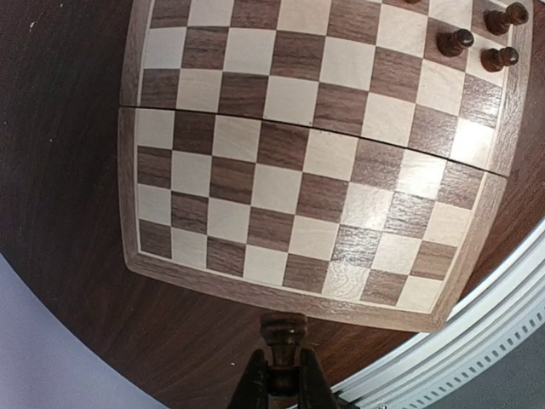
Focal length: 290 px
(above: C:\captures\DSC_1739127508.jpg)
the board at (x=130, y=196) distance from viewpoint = 20.7cm
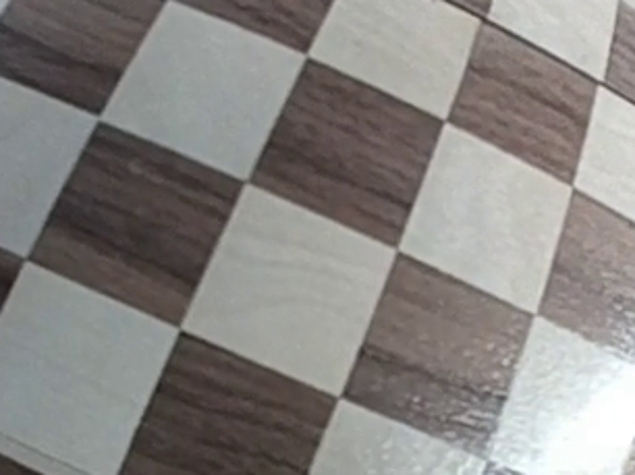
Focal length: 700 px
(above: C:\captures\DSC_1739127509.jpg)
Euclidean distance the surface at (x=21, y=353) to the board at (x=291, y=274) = 5.0cm
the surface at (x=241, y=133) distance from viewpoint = 13.0cm
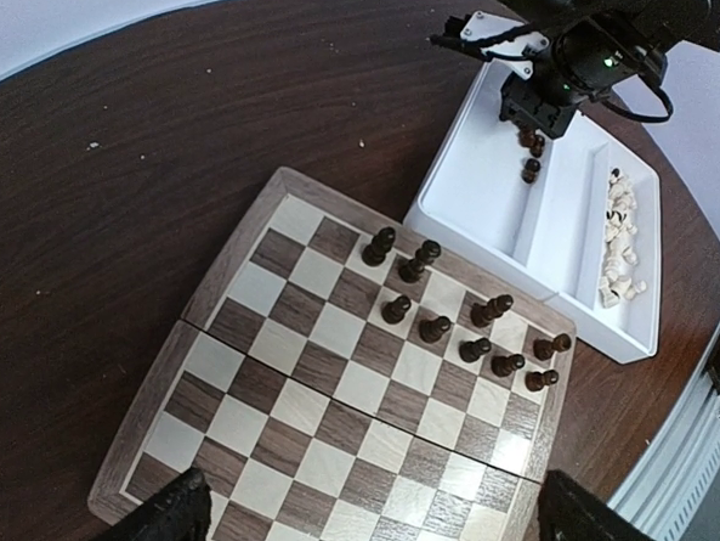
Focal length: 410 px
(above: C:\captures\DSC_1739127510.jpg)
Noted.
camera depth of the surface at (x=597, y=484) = 29.6cm
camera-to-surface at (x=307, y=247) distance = 29.3cm
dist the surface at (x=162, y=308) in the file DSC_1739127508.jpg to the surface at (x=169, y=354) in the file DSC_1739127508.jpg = 7.8cm
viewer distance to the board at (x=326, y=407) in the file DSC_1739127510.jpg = 25.1cm
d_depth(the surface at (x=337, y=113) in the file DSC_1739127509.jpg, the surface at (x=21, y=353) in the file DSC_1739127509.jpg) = 2.3cm
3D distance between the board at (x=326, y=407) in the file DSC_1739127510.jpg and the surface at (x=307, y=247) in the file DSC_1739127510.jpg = 11.3cm
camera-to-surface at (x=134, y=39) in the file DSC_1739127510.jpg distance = 36.9cm
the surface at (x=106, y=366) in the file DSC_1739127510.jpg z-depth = 24.8cm
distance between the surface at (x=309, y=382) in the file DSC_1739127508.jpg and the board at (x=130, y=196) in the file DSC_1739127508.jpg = 19.6cm
